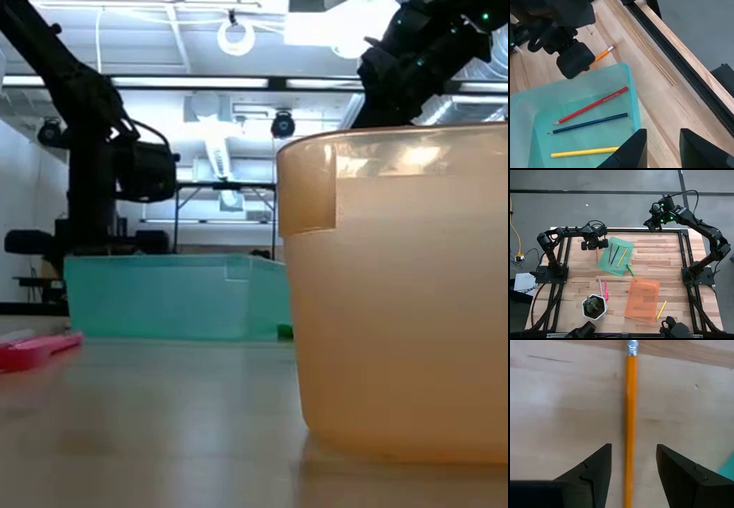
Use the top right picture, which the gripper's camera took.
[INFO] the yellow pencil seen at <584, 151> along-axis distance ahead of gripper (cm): 24
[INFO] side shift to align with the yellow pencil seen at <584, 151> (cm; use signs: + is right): -13
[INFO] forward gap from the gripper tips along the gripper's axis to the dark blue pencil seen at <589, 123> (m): 0.29
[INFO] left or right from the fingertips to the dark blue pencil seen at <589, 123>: left
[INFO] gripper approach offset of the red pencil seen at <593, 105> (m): 0.31
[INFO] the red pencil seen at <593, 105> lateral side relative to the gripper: left
